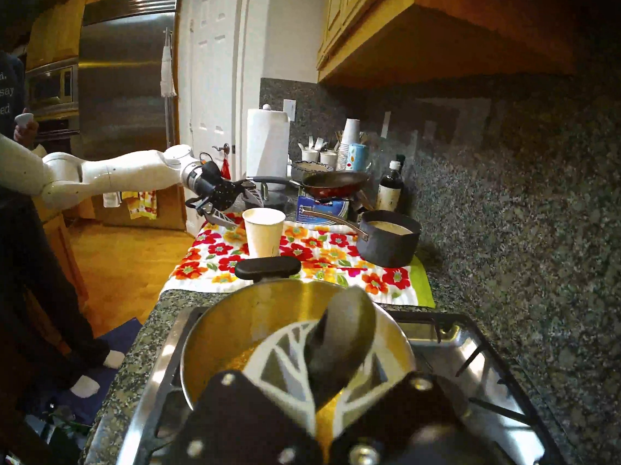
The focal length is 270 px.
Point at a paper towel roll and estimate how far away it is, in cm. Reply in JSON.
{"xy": [268, 127], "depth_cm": 90.3}
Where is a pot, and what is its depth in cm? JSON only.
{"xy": [384, 249], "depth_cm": 60.2}
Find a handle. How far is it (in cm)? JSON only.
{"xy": [309, 211], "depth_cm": 61.7}
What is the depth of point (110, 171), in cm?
55.9
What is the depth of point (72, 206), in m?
0.530
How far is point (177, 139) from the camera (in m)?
2.061
